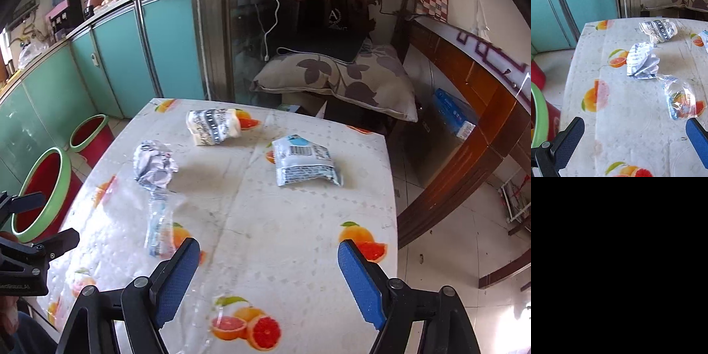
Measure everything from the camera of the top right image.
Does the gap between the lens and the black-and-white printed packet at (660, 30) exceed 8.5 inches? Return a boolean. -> True
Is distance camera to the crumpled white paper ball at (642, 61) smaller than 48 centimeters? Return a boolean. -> True
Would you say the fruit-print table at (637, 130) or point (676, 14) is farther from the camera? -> Point (676, 14).
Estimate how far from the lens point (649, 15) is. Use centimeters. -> Approximately 66.0 centimeters.
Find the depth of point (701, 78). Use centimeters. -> Approximately 23.5 centimeters.
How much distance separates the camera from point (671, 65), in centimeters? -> Approximately 26.2 centimeters.
